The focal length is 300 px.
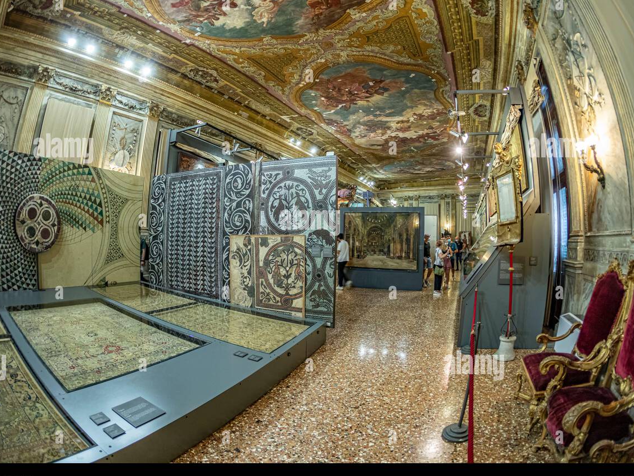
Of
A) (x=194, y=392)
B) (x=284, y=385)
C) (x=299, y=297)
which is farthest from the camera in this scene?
(x=299, y=297)

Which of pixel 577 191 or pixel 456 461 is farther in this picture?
pixel 577 191

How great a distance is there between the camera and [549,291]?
164 inches

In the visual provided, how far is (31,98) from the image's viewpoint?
250 inches

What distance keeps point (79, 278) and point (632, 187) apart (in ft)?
28.8

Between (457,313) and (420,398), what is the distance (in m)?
4.02

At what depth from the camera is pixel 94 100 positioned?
23.9 feet

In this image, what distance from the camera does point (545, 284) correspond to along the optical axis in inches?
158

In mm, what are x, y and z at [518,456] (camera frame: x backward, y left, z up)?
(-1964, -1329, -1450)

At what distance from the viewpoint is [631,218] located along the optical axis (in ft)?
8.40

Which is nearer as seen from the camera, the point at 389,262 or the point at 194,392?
the point at 194,392

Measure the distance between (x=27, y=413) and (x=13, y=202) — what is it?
5.58m

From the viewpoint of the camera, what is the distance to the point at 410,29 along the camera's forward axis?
6.41 metres

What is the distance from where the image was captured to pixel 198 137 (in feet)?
29.9

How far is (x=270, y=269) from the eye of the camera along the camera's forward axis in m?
5.12

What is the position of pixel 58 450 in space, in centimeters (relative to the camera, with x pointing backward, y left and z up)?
(-154, 140, -115)

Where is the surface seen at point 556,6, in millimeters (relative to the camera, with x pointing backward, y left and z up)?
(-3560, -2725, 2633)

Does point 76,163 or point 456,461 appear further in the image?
point 76,163

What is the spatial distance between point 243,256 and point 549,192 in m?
5.02

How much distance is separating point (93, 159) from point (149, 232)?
86.4 inches

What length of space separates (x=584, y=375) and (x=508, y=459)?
0.94 metres

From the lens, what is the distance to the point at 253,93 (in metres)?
9.44
